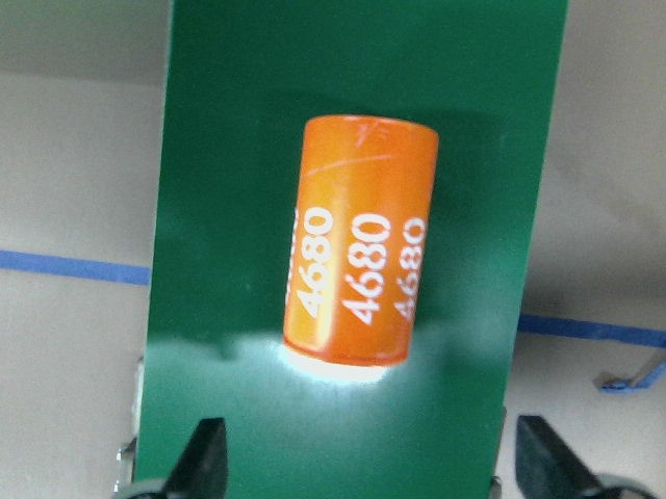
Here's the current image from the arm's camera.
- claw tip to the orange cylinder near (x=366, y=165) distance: 3.4 in
